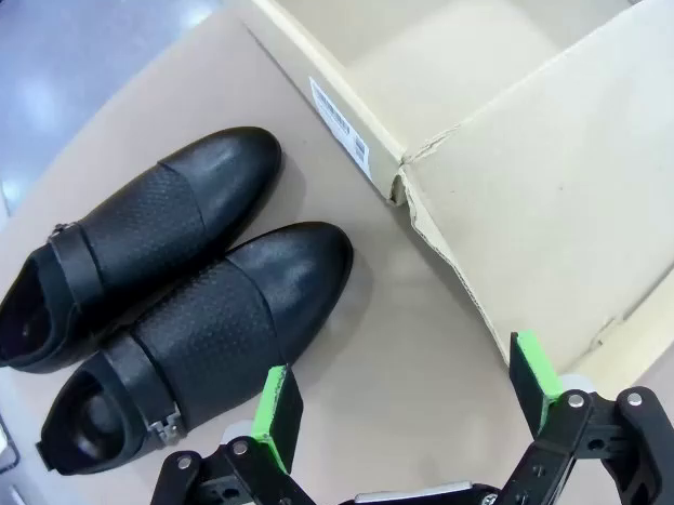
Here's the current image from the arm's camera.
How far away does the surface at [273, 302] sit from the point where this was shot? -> approx. 23.7 centimeters
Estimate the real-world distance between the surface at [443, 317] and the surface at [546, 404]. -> approx. 16.6 centimeters
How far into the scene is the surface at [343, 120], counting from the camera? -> approx. 18.3 centimeters
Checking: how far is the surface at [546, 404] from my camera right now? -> approx. 9.1 centimeters
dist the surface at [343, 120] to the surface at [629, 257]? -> approx. 20.9 centimeters
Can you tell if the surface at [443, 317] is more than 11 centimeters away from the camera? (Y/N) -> Y
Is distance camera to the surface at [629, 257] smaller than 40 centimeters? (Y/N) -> Y
